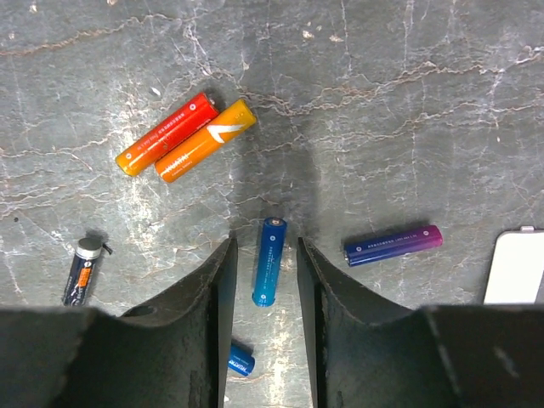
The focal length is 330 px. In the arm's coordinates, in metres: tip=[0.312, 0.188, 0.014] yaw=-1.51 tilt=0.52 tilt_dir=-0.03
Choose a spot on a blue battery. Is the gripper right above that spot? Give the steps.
Blue battery: pixel (274, 229)
Spot straight below the gripper: (265, 245)
Error right in the picture: about 0.005 m
Error up in the picture: about 0.009 m
Picture right, in the arm's axes = (cos(yaw), sin(yaw)) = (cos(-1.51), sin(-1.51)) = (0.061, -0.998)
Picture up, in the arm's axes = (-sin(yaw), cos(yaw)) = (0.998, 0.061)
Move = error right * picture right + error up * picture up = 0.005 * (0.061, -0.998) + 0.009 * (0.998, 0.061) = (0.009, -0.004) m
Target = tip + move = (0.312, 0.188) + (0.009, -0.004) = (0.321, 0.184) m
Distance to move = sqrt(0.009^2 + (-0.004)^2) = 0.010 m
Lined up (within 0.02 m)? 0.010 < 0.02, so yes
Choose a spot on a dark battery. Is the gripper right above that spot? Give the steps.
Dark battery: pixel (89, 246)
Spot straight below the gripper: (265, 245)
Error right in the picture: about -0.075 m
Error up in the picture: about 0.005 m
Picture right, in the arm's axes = (cos(yaw), sin(yaw)) = (cos(-1.51), sin(-1.51)) = (0.061, -0.998)
Picture up, in the arm's axes = (-sin(yaw), cos(yaw)) = (0.998, 0.061)
Move = error right * picture right + error up * picture up = -0.075 * (0.061, -0.998) + 0.005 * (0.998, 0.061) = (0.000, 0.075) m
Target = tip + move = (0.312, 0.188) + (0.000, 0.075) = (0.312, 0.263) m
Distance to move = sqrt(0.000^2 + 0.075^2) = 0.075 m
Lined up (within 0.02 m)? 0.075 >= 0.02, so no
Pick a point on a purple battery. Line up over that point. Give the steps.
Purple battery: pixel (423, 238)
Spot straight below the gripper: (265, 245)
Error right in the picture: about 0.070 m
Error up in the picture: about 0.003 m
Picture right, in the arm's axes = (cos(yaw), sin(yaw)) = (cos(-1.51), sin(-1.51)) = (0.061, -0.998)
Picture up, in the arm's axes = (-sin(yaw), cos(yaw)) = (0.998, 0.061)
Move = error right * picture right + error up * picture up = 0.070 * (0.061, -0.998) + 0.003 * (0.998, 0.061) = (0.007, -0.070) m
Target = tip + move = (0.312, 0.188) + (0.007, -0.070) = (0.319, 0.118) m
Distance to move = sqrt(0.007^2 + (-0.070)^2) = 0.070 m
Lined up before the move (within 0.02 m)? 0.070 >= 0.02, so no
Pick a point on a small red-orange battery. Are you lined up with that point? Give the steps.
Small red-orange battery: pixel (199, 110)
Spot straight below the gripper: (265, 245)
Error right in the picture: about -0.023 m
Error up in the picture: about 0.060 m
Picture right, in the arm's axes = (cos(yaw), sin(yaw)) = (cos(-1.51), sin(-1.51)) = (0.061, -0.998)
Picture up, in the arm's axes = (-sin(yaw), cos(yaw)) = (0.998, 0.061)
Move = error right * picture right + error up * picture up = -0.023 * (0.061, -0.998) + 0.060 * (0.998, 0.061) = (0.058, 0.027) m
Target = tip + move = (0.312, 0.188) + (0.058, 0.027) = (0.370, 0.215) m
Distance to move = sqrt(0.058^2 + 0.027^2) = 0.064 m
Lined up (within 0.02 m)? 0.064 >= 0.02, so no
